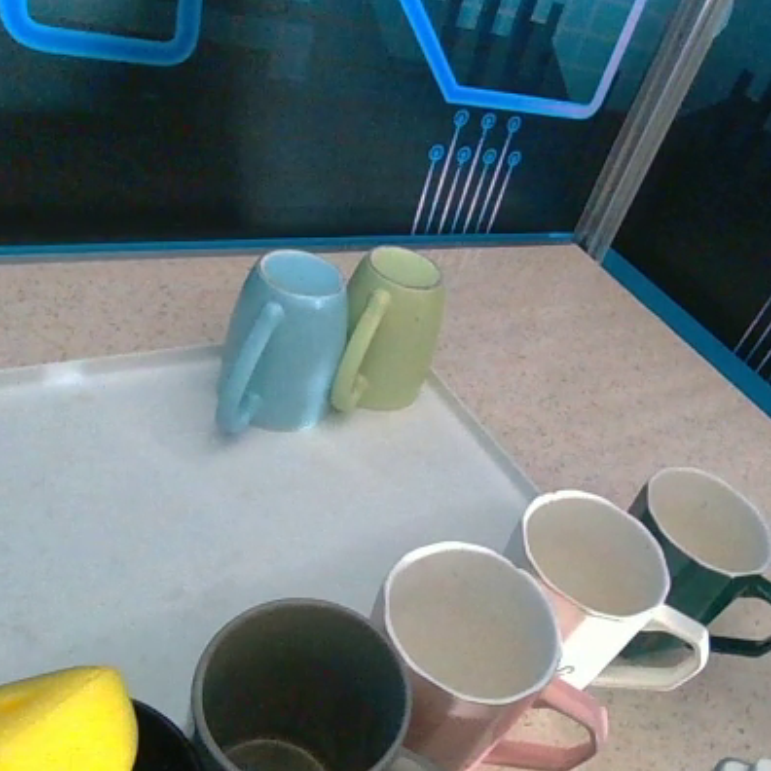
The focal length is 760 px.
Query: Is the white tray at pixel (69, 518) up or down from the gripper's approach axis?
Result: down
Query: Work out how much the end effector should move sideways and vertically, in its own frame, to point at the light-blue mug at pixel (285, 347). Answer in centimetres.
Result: left: 14.3 centimetres and down: 9.8 centimetres
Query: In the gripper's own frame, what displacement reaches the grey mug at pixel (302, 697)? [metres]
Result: left: 0.091 metres, down: 0.188 metres and forward: 0.181 metres
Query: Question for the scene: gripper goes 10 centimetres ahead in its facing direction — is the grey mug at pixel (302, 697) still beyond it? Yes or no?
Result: yes
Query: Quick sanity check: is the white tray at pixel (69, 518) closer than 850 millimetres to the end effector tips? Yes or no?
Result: yes
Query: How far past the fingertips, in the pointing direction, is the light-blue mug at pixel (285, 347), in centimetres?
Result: 38.8 centimetres
